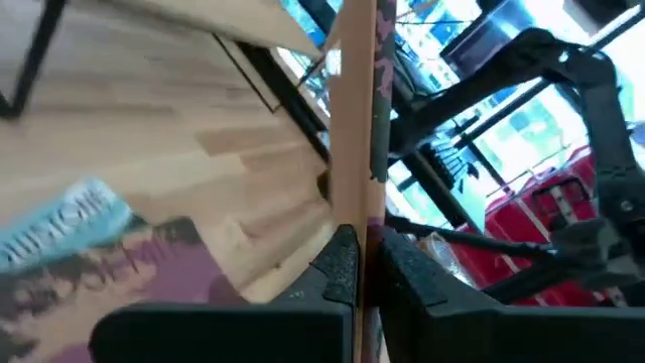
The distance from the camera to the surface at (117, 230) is 27.7 cm.
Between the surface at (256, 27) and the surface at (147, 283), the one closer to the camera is the surface at (147, 283).
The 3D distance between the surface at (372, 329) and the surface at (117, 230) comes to 26.8 cm.
